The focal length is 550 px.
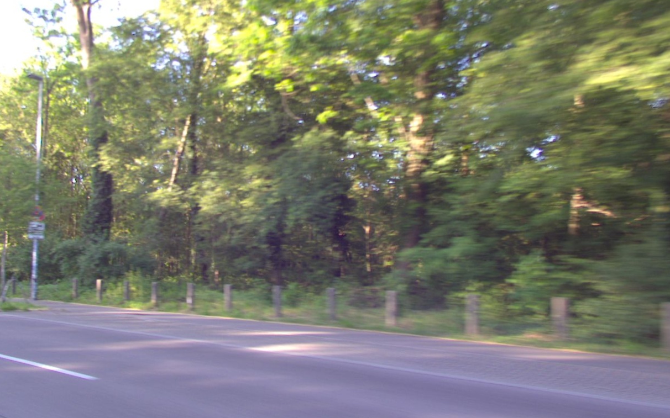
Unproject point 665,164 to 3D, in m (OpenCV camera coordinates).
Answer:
(6.05, -0.77, 11.30)

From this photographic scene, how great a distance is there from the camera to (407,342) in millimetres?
10584

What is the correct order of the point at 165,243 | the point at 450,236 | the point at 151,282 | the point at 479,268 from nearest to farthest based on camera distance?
1. the point at 479,268
2. the point at 450,236
3. the point at 151,282
4. the point at 165,243

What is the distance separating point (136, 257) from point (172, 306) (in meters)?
6.91

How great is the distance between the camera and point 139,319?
13804 mm

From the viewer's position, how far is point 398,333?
12015 mm

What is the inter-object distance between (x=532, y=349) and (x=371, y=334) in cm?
314

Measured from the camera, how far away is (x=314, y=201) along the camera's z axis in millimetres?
16998

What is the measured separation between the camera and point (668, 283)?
10.3 m

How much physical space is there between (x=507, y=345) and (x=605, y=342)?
5.48 feet

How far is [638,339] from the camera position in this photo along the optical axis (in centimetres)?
1064

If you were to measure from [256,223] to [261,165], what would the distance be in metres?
2.92

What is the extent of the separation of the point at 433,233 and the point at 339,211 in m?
3.02

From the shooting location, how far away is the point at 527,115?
10068 millimetres

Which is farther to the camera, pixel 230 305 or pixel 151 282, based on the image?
pixel 151 282

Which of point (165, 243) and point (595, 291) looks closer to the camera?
point (595, 291)

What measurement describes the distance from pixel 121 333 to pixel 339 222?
10.1m

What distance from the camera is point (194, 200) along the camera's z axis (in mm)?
24906

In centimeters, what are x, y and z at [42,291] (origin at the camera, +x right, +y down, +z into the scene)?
(-1273, 345, 2242)

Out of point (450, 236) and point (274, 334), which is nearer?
point (274, 334)

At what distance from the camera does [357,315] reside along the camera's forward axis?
14.3m

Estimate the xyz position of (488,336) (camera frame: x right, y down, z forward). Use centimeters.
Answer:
(307, 253, 1158)

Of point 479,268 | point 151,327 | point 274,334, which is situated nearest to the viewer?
point 274,334
